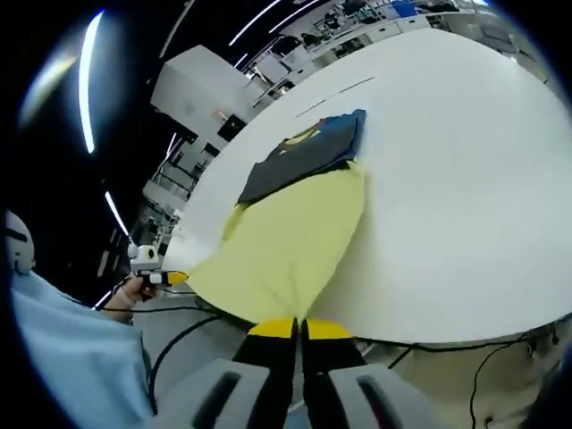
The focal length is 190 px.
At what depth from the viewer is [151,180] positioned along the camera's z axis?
4.437 m

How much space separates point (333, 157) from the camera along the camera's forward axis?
0.887 ft

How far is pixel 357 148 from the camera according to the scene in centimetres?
27.2

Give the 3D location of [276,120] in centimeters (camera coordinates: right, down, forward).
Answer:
(-8.3, -46.7, 71.4)

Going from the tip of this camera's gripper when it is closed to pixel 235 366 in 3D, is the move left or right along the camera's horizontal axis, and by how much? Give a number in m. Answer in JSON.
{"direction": "left", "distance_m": 0.034}

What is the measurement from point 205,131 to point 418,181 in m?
3.451

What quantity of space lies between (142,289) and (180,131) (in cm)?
372.4

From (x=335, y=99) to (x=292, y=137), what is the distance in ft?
0.552

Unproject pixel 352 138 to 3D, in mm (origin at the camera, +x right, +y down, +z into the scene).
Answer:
(90, -143, 267)

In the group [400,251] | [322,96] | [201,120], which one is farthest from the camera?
[201,120]

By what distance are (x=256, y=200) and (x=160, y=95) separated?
3515mm

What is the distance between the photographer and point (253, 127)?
40.18 inches

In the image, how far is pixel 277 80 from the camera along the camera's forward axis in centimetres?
180.4

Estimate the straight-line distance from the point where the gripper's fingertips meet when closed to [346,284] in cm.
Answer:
7.0

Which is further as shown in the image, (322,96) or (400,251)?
(322,96)

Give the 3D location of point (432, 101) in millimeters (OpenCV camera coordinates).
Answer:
(225, -210, 195)

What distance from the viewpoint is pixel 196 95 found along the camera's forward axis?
199.2cm

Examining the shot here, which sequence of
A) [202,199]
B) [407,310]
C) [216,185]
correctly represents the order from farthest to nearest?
1. [202,199]
2. [216,185]
3. [407,310]

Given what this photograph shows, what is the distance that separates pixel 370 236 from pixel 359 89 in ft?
1.373

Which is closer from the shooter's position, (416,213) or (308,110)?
(416,213)

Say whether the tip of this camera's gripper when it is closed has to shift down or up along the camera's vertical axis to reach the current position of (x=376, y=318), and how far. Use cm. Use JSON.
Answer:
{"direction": "down", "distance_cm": 2.6}

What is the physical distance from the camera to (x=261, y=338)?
0.081m

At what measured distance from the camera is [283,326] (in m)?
0.094

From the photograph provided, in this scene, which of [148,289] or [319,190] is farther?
[148,289]

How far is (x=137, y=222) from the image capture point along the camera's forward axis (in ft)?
14.225

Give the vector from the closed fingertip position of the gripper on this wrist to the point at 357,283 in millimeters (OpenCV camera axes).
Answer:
(51, 0, 49)

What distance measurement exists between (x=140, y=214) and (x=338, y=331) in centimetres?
650.0
